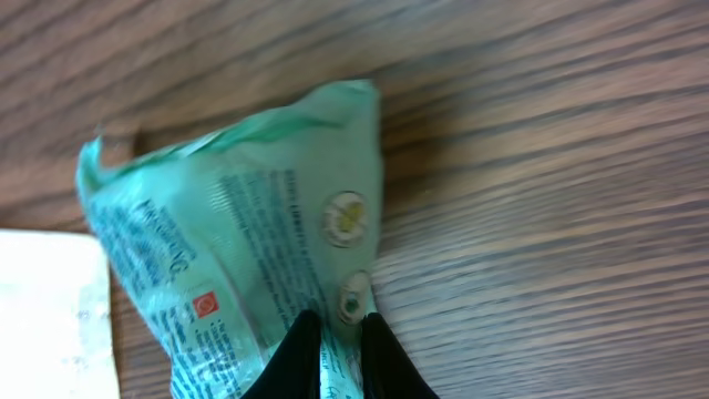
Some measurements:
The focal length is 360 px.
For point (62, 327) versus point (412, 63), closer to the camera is point (412, 63).
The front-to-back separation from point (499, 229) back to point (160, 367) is 23mm.
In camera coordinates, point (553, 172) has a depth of 105mm.
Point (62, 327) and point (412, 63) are 146mm apart.
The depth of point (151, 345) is 130mm.
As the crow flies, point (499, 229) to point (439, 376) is 58mm.
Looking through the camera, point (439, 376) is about 128mm away.
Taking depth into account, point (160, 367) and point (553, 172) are 152mm apart.
